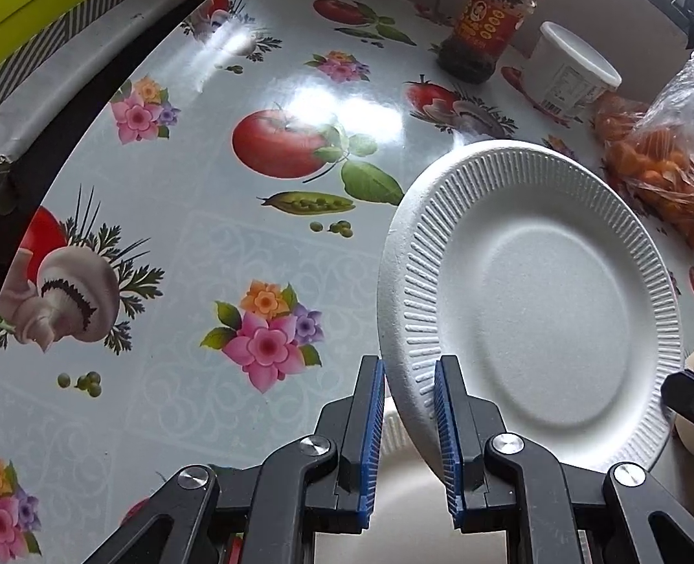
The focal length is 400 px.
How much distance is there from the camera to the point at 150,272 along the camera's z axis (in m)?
0.19

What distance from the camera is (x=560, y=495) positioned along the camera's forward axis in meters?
0.06

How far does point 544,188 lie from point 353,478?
0.16 meters

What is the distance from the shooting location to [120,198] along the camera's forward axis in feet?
0.67

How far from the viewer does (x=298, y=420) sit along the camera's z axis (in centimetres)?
18.0

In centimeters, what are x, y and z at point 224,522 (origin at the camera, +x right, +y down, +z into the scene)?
(-2.7, 4.9, 6.9)

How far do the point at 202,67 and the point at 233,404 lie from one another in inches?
9.86

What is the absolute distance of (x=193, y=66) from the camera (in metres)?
0.26

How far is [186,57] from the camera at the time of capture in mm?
258

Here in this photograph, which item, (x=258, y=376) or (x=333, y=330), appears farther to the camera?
(x=333, y=330)

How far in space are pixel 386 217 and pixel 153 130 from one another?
0.17m

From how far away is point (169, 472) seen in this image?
0.15m

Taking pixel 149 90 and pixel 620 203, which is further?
pixel 149 90

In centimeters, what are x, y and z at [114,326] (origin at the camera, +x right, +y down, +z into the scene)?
(-11.8, 2.3, 17.5)

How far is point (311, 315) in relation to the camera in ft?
0.68

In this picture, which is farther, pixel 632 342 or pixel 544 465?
pixel 632 342
